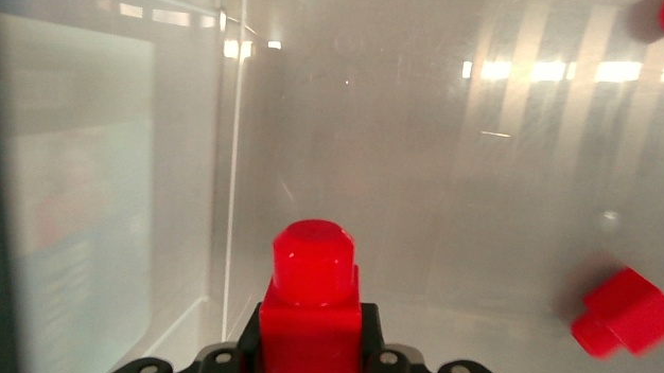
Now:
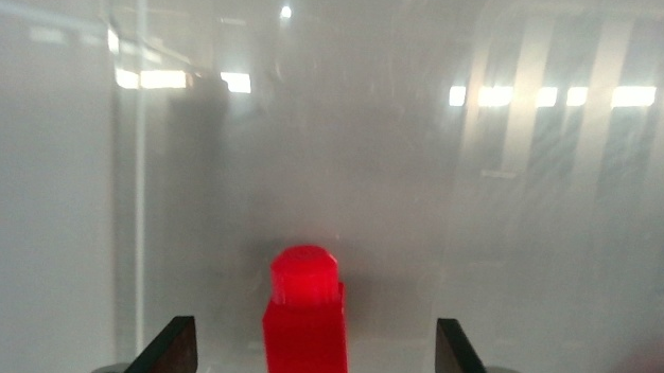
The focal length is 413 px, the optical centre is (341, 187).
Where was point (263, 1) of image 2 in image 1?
[328, 0]
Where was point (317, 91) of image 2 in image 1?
[362, 63]
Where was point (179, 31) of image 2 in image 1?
[269, 19]
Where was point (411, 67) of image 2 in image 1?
[426, 48]
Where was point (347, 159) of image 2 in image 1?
[380, 111]
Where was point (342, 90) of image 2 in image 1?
[378, 63]
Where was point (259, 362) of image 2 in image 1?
hidden
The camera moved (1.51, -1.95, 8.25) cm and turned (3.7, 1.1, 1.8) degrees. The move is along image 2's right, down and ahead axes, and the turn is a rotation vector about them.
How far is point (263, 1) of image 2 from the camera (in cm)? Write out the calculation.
Match in image 1: (328, 0)
Lens distortion: small
With the camera's turn undone = (328, 0) rotated by (-3.7, -1.1, -1.8) degrees = (315, 32)
Shift in x = 315 − 263 = 52 px
Pixels from centre = 315 − 341 = -26 px
Depth = (focal length × move right − pixels from centre × move ahead) / shift = (413 × 1.51 − (-26) × 8.25) / 52 = (623.63 − (-214.5)) / 52 = 838.13 / 52 = 16.1 cm
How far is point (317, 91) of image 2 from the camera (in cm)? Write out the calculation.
Match in image 1: (362, 63)
Lens distortion: small
With the camera's turn undone = (362, 63) rotated by (-3.7, -1.1, -1.8) degrees = (350, 91)
Shift in x = 350 − 317 = 33 px
Pixels from centre = 350 − 341 = 9 px
Depth = (focal length × move right − pixels from centre × move ahead) / shift = (413 × 1.51 − 9 × 8.25) / 33 = (623.63 − 74.25) / 33 = 549.38 / 33 = 16.6 cm
